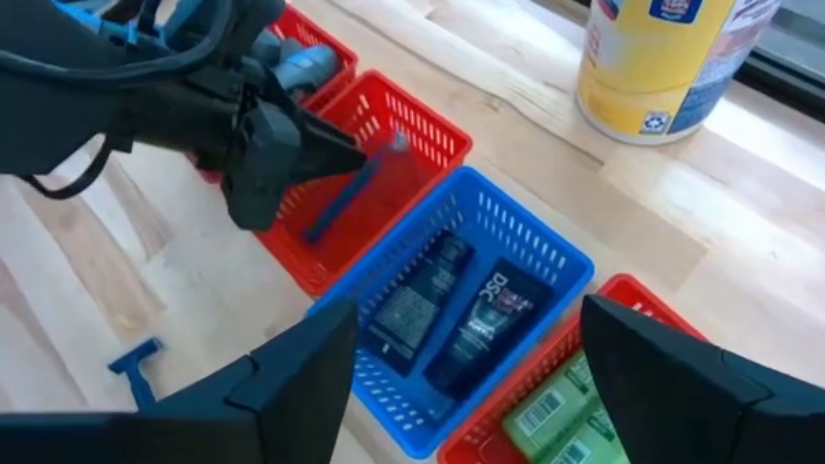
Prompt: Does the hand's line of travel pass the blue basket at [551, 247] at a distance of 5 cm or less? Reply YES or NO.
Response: NO

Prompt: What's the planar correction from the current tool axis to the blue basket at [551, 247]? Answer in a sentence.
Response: Go 6.1 cm right and 4.5 cm down.

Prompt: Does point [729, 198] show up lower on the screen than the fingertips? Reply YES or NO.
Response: NO.

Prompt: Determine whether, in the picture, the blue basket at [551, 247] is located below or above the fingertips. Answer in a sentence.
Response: The blue basket at [551, 247] appears above the fingertips in the picture.

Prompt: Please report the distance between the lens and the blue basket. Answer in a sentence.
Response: Its depth is about 28.3 cm.

